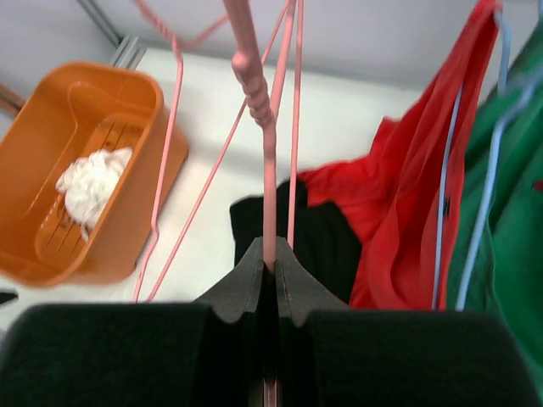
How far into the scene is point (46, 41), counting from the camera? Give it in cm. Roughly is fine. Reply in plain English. It's about 73 cm away.
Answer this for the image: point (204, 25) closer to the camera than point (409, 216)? no
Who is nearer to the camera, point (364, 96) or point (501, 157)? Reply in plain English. Point (501, 157) is the nearer one.
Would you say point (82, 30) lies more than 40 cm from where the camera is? yes
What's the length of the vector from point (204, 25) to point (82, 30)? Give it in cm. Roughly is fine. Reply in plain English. Roughly 32 cm in a straight line.
